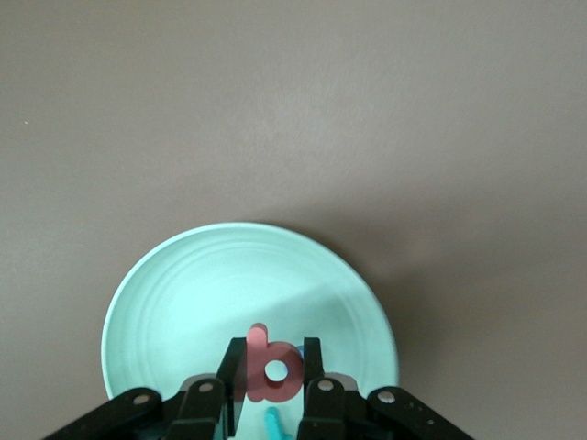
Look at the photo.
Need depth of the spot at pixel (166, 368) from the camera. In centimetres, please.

The depth is 25.9 cm.

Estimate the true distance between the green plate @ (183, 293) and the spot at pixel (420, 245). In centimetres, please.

My estimate is 16.7 cm.

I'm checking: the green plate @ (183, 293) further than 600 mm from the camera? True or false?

false

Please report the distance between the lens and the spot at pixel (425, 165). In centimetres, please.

23.0 cm, roughly.

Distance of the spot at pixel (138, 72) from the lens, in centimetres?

Approximately 24.1 cm.

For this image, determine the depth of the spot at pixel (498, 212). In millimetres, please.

I'd say 229 mm.

